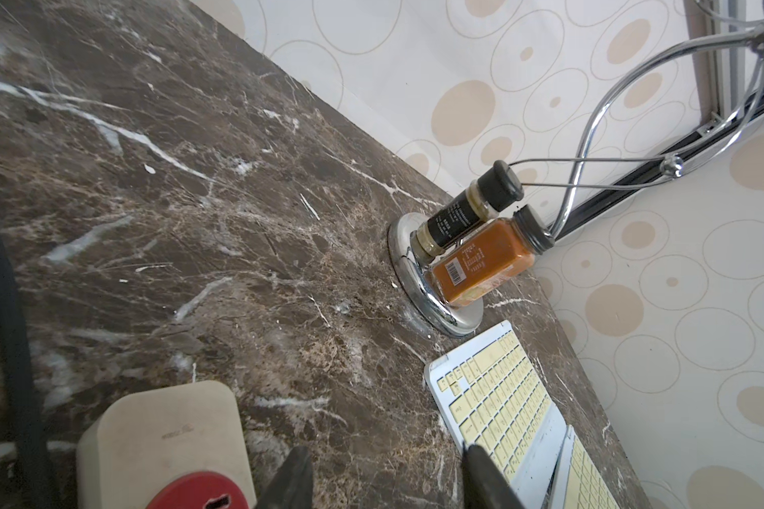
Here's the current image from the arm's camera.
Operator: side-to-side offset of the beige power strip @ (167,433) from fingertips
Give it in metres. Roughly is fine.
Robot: Close to 0.08 m left.
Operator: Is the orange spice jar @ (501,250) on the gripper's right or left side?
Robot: Pretty sure it's right.
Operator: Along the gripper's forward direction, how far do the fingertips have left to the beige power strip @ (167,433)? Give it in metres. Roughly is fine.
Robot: Something like 0.02 m.
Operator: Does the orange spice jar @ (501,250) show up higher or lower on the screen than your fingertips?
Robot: The orange spice jar @ (501,250) is higher in the frame.
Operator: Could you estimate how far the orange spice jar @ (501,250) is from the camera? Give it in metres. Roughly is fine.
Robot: That's 0.30 m.
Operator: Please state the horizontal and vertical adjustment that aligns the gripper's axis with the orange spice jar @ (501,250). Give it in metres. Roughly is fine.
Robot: It's 0.10 m right and 0.03 m down in the gripper's frame.
